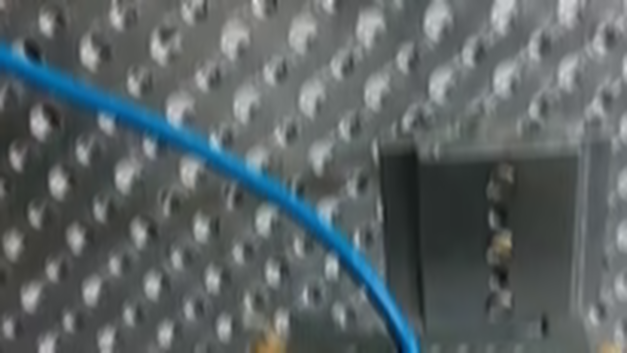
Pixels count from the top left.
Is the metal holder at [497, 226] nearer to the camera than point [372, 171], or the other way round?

the metal holder at [497, 226]

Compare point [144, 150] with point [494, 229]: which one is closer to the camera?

point [494, 229]

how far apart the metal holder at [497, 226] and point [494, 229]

approx. 1 millimetre

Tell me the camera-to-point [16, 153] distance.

approx. 297 millimetres

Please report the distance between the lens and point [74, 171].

approx. 296 millimetres

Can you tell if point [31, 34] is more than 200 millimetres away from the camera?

yep

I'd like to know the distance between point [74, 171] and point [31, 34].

approx. 43 millimetres

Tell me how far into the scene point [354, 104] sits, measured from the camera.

approx. 284 millimetres

